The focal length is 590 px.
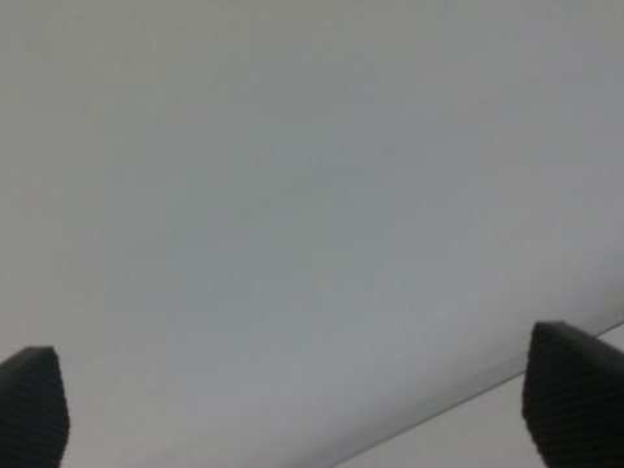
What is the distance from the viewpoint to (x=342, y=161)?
0.571 metres

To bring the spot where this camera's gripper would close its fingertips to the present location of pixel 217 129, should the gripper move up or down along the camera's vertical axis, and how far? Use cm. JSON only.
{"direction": "up", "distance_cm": 12.0}

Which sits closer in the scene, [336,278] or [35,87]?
[35,87]

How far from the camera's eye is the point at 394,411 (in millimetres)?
733

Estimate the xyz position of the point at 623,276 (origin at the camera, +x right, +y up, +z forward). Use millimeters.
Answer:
(390, -53, 768)

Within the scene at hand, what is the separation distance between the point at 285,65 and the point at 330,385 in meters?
0.372

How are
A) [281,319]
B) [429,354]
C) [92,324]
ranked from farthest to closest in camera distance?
1. [429,354]
2. [281,319]
3. [92,324]

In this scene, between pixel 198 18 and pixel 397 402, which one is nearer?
pixel 198 18

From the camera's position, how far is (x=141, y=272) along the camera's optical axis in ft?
1.775

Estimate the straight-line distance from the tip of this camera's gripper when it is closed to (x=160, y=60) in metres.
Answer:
0.398

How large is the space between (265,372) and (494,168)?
33.4 cm

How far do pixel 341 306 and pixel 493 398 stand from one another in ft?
0.718

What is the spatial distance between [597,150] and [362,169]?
29.2 centimetres

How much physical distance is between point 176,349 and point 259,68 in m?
0.294

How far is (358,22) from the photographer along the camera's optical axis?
509 millimetres

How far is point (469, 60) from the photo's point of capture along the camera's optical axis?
0.575 metres

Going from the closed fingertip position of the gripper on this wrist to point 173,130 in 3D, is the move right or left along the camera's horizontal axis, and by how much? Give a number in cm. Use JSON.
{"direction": "left", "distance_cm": 11.3}

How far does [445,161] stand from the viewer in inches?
24.50

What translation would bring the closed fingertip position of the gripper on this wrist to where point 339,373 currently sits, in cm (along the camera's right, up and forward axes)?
(3.6, -13.3, 56.6)

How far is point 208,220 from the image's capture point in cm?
54.3

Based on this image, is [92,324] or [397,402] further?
[397,402]

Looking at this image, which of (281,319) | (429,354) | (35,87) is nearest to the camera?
(35,87)

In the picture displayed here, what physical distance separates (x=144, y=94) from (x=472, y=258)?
0.409 m

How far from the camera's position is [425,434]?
68.7cm

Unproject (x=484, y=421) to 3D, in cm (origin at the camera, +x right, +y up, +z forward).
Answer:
(19.3, -21.2, 67.7)

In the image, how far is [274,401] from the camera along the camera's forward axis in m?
0.670

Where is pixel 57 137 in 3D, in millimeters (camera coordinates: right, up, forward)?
(-202, 77, 459)
